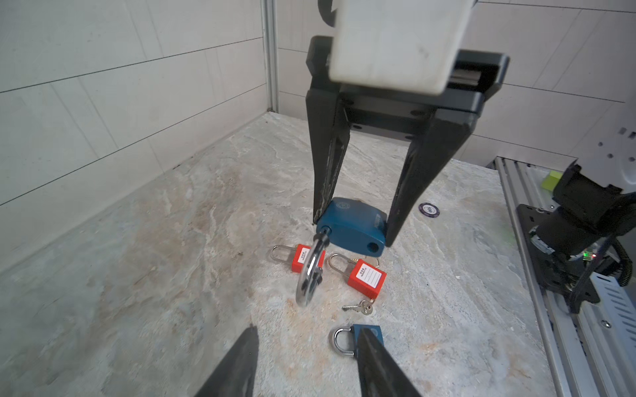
[request] Suppose you list the objects from nearest to farthest relative to the camera. Is the blue padlock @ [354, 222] listed later than the key @ [365, 306]?
[reply] no
[request] Suppose a laser rangefinder on the camera measures both. Which reflection returns sooner, the key @ [365, 306] or the blue padlock?
[reply] the blue padlock
